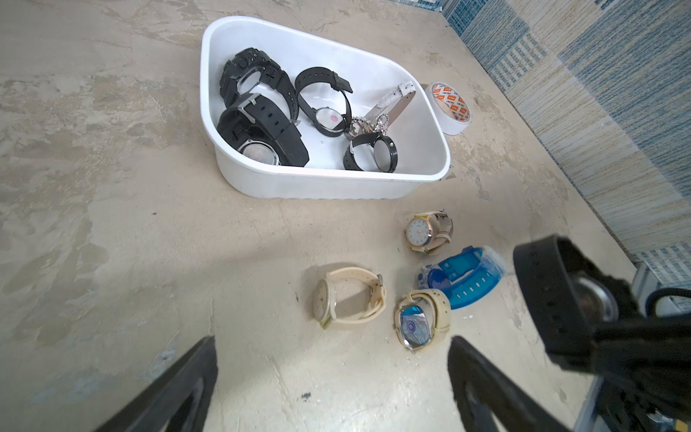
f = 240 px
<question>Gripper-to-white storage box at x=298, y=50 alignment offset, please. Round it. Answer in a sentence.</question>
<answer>Move 4cm to the left and 11cm up to align with the white storage box at x=298, y=50.</answer>
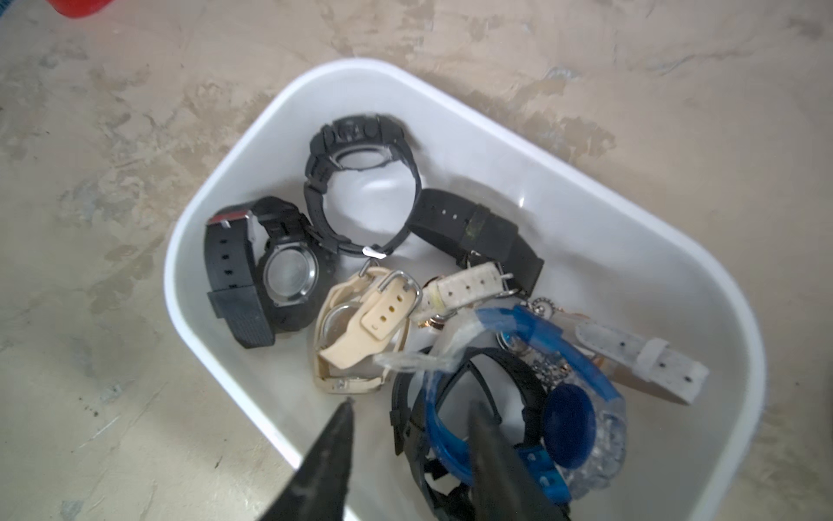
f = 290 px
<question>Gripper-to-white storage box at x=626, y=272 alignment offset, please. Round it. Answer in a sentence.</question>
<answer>Move 11cm to the right and 1cm up to align with the white storage box at x=626, y=272.</answer>
